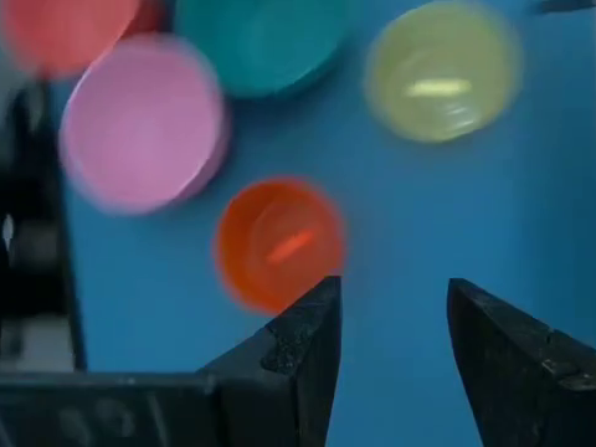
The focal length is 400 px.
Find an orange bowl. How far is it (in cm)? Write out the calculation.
Pixel: (281, 246)
Edges: (222, 277), (332, 203)
Apparent size = √((332 − 222)² + (277 − 203)²) = 133 px
True size ≈ 13.0 cm
Distance from the camera = focal length × true size ÷ apparent size = 400 × 13.0 ÷ 133 = 39.1 cm
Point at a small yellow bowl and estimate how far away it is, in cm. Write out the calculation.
Pixel: (443, 60)
Edges: (368, 100), (517, 41)
Apparent size = √((517 − 368)² + (100 − 41)²) = 160 px
True size ≈ 15.5 cm
Distance from the camera = focal length × true size ÷ apparent size = 400 × 15.5 ÷ 160 = 38.8 cm
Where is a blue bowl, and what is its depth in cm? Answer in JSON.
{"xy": [270, 41], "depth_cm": 42.0}
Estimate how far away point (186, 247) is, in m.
0.427
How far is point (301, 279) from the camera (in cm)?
40.0
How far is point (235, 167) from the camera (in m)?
0.423
